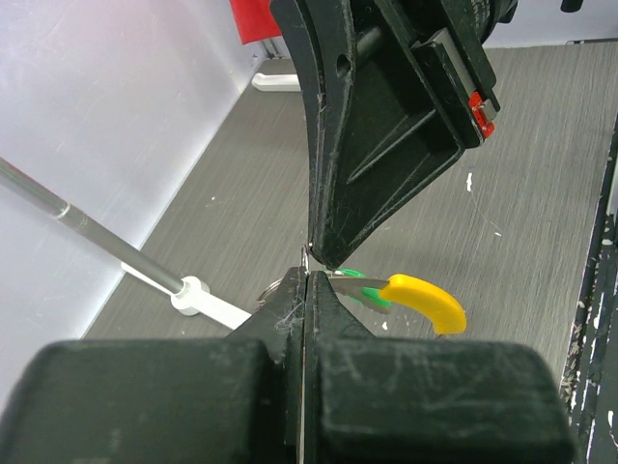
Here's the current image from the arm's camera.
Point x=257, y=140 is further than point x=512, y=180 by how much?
257 mm
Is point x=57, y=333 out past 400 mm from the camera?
Yes
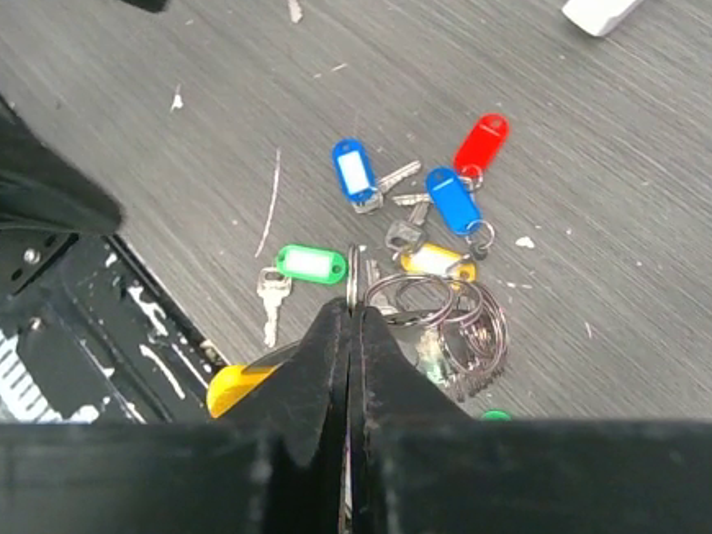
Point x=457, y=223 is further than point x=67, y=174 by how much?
234 mm
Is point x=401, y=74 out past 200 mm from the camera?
Yes
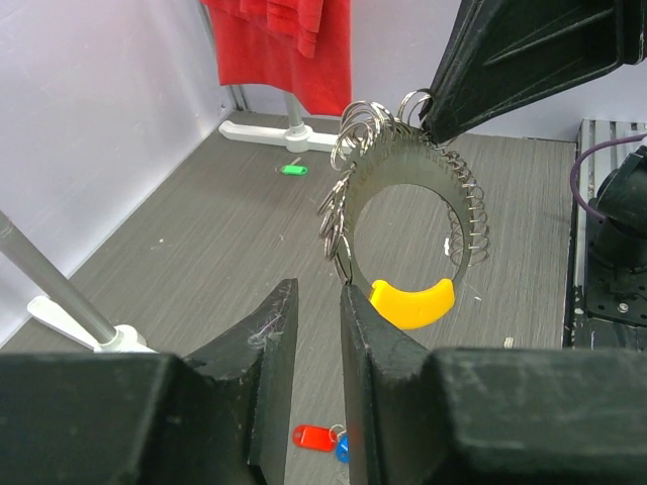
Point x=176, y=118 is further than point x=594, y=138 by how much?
152 mm
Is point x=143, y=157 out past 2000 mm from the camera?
No
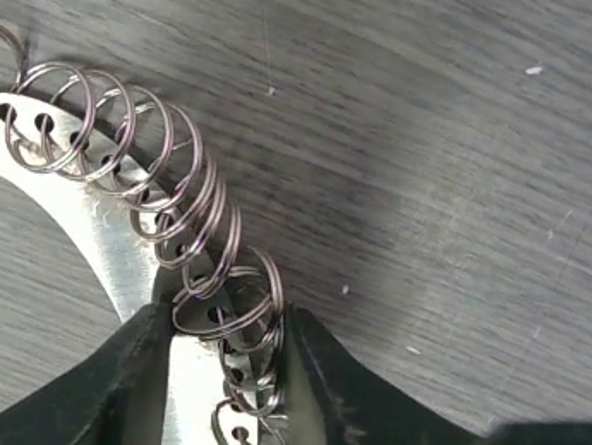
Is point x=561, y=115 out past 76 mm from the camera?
Yes
